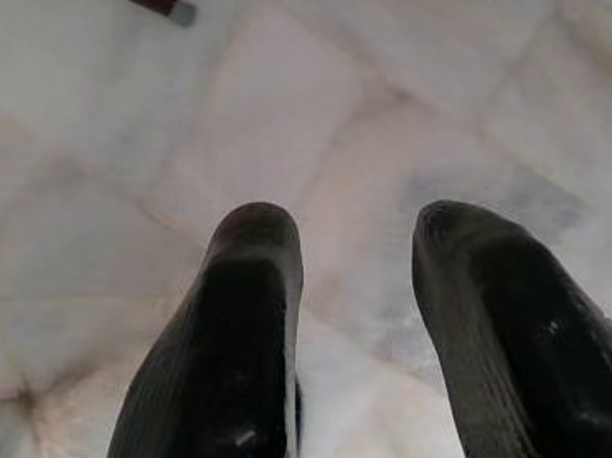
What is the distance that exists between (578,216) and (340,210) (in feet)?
0.811

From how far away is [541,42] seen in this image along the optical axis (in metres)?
0.726

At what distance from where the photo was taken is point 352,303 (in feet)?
2.235

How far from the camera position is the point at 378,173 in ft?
2.286

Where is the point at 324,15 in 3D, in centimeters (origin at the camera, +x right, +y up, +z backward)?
(2.0, 23.6, -72.2)

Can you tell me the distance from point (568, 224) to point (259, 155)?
1.077 ft

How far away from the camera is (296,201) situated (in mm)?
690

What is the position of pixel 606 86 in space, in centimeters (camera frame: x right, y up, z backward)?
(32.7, 15.6, -72.2)

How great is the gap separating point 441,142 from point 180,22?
309 millimetres

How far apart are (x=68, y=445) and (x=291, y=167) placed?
0.351 meters

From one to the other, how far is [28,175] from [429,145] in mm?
422

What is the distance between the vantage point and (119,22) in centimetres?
71.4

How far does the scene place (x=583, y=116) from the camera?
0.713 metres

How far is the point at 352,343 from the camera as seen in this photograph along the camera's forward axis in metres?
0.677

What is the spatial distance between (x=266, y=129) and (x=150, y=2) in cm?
17.8

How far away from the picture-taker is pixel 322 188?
693 mm

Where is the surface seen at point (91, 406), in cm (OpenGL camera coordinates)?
(-21.0, -17.3, -65.8)

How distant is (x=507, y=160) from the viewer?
70.3cm
